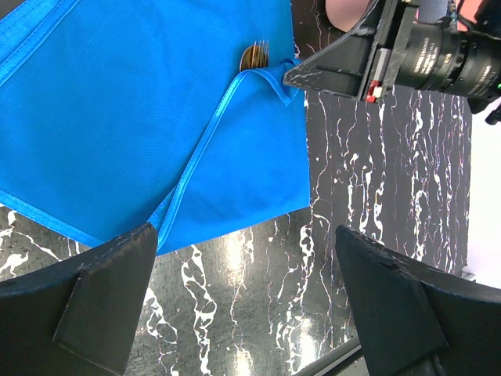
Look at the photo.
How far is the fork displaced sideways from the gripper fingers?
right by 0.5 cm
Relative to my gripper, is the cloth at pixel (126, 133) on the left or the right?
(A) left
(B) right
A
